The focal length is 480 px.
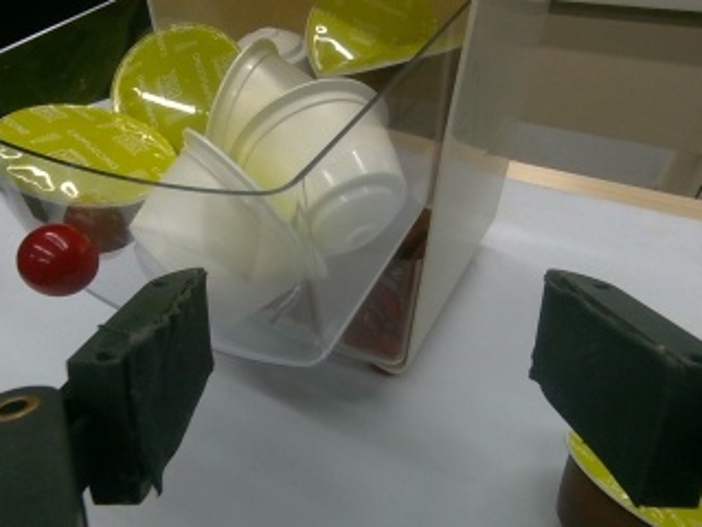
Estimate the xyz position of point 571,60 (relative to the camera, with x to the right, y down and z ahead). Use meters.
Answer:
(0.639, -0.590, 1.410)

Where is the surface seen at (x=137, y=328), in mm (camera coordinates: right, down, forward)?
(-32, 10, 70)

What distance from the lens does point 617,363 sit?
77mm

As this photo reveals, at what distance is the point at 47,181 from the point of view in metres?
0.113

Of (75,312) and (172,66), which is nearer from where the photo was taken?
(172,66)

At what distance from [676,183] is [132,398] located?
73.62 inches

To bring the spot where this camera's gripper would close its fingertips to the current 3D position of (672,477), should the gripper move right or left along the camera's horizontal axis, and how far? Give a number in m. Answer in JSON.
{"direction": "right", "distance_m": 0.043}

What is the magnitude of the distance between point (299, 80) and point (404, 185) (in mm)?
46

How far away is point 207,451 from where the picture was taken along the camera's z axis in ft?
0.653

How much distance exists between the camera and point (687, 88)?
4.344ft

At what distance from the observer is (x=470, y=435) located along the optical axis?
213 millimetres

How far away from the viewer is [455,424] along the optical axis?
216 mm

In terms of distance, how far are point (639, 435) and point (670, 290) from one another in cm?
28.1

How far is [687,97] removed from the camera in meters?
1.334

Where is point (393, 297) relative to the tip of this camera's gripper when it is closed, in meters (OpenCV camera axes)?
(0.014, 0.007, 0.083)

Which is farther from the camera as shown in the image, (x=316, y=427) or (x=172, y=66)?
(x=316, y=427)

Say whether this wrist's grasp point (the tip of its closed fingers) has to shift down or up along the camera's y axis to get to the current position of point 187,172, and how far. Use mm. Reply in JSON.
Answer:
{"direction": "up", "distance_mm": 28}

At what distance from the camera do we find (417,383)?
0.771ft

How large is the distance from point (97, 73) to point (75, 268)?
0.311 feet

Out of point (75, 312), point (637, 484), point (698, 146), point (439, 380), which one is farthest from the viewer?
point (698, 146)

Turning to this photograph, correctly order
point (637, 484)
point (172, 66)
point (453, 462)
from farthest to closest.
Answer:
point (453, 462) > point (172, 66) > point (637, 484)

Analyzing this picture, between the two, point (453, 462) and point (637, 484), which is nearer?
point (637, 484)

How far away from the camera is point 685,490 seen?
0.234 ft

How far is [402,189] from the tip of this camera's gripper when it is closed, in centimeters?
3.7

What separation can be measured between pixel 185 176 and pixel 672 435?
10.2cm

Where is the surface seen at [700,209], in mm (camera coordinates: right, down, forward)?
(310, -48, 436)

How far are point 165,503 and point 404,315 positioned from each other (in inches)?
4.69
